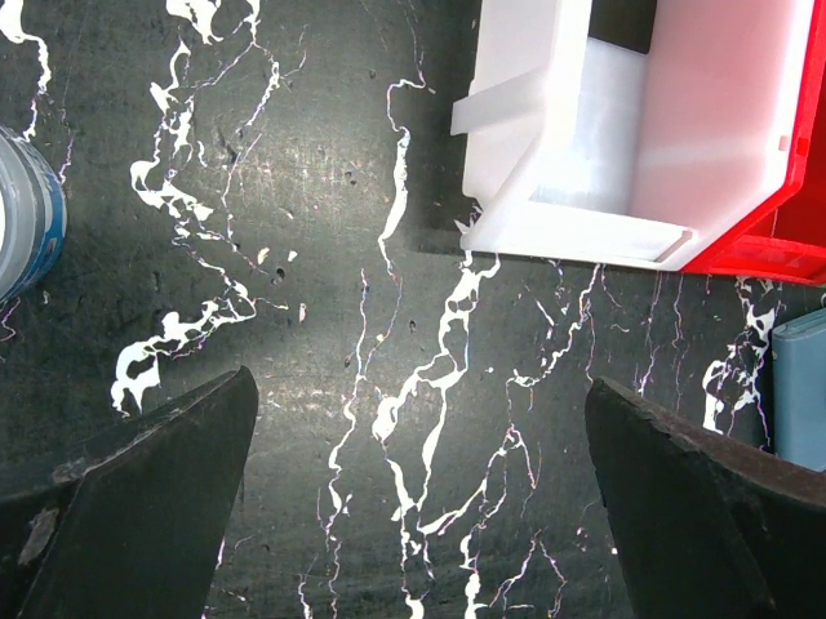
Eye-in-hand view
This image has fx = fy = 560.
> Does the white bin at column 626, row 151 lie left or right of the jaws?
right
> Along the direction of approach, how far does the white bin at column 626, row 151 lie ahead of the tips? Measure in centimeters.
17.1 centimetres
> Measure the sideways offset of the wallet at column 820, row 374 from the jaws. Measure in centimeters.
right: 25.9 centimetres
